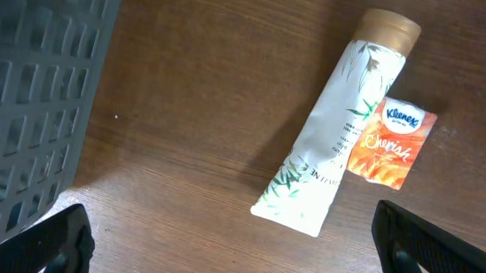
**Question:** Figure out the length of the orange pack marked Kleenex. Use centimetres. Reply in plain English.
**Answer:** It comes to about 7.8 cm.

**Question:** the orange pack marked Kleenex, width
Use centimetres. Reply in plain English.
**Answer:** Probably around 5.1 cm.

